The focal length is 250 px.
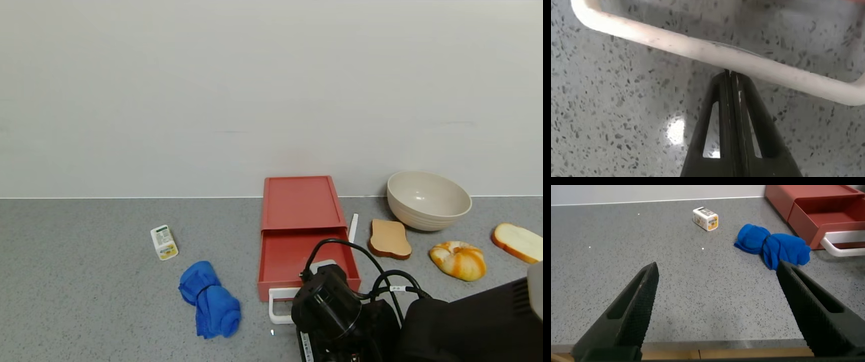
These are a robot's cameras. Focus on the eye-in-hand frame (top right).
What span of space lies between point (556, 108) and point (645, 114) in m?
0.062

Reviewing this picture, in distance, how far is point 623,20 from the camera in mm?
117

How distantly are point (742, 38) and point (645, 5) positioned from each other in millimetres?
62

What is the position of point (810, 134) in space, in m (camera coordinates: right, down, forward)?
(0.062, 0.028, 0.149)

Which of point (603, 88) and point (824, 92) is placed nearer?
point (824, 92)

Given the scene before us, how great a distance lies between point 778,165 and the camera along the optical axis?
75 millimetres

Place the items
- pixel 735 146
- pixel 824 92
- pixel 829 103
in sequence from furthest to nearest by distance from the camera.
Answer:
pixel 829 103, pixel 824 92, pixel 735 146

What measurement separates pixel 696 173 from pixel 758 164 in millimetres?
19

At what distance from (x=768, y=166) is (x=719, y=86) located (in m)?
0.045

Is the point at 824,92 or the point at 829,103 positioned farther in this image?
the point at 829,103

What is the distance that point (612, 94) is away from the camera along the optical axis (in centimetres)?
16.0

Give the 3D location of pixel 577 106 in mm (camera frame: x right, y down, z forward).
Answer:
(-86, 12, 163)

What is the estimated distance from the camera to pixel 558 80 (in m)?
0.163

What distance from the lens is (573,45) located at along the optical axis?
0.159 m

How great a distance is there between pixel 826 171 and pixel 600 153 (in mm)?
145

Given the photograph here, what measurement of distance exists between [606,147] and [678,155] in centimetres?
4.8

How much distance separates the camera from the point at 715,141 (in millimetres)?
156

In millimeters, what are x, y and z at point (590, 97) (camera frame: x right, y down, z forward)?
(-76, 6, 162)

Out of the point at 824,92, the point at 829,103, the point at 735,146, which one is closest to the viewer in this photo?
the point at 735,146

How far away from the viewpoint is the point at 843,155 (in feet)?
0.485

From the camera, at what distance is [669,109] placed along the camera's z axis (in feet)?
0.514

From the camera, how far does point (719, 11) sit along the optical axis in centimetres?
14.8

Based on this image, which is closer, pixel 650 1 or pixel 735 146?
pixel 735 146
